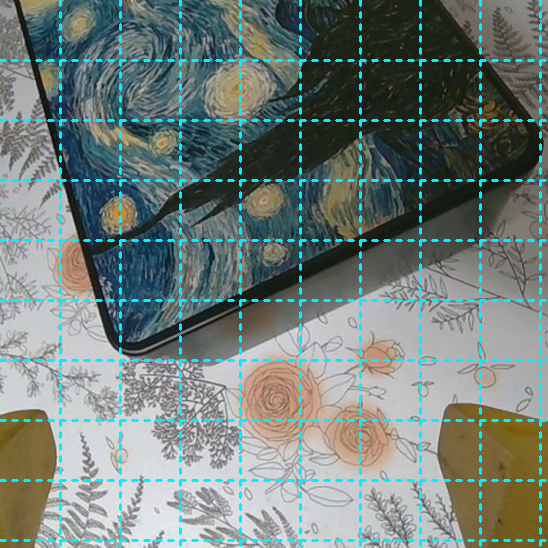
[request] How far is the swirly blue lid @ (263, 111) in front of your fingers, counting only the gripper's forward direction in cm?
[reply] Around 14.1 centimetres forward.
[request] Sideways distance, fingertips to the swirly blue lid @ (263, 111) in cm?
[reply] 0.9 centimetres right.
